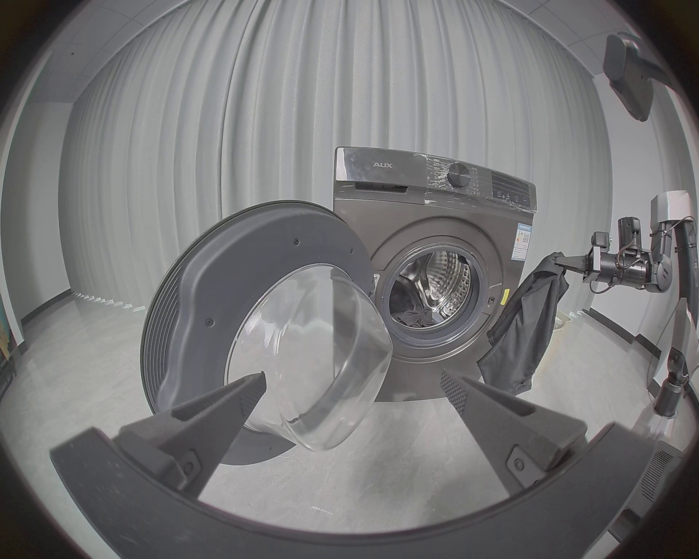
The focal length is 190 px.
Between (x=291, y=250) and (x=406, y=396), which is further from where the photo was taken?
(x=406, y=396)

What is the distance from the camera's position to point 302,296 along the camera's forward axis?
236mm

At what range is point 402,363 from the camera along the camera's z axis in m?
0.579

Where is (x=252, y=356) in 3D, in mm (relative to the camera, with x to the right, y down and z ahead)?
(-107, 85, 185)

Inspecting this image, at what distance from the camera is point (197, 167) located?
767mm

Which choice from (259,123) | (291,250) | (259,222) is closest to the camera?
(259,222)

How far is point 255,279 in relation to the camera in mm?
185

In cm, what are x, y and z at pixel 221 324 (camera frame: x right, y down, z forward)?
(-12.4, 4.4, 16.1)

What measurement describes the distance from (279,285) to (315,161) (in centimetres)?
86.2

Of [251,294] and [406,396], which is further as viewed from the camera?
[406,396]

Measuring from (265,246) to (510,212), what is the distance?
594mm

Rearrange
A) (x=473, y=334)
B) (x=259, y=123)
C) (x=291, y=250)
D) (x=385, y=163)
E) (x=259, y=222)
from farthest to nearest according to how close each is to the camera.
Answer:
(x=259, y=123) → (x=473, y=334) → (x=385, y=163) → (x=291, y=250) → (x=259, y=222)

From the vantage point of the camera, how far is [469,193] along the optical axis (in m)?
0.392

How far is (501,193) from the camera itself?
15.31 inches

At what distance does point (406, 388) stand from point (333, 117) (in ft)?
4.048

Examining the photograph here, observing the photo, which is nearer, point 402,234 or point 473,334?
point 402,234

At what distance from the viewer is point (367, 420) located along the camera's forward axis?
1.936 feet

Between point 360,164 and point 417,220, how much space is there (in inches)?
7.44

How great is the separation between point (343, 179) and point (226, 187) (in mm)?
800

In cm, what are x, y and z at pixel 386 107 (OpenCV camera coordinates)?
(19.0, -87.6, 74.9)

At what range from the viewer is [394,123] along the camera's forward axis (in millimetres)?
794

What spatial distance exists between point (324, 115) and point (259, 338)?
103.0cm

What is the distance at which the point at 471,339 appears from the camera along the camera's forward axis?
55.2cm
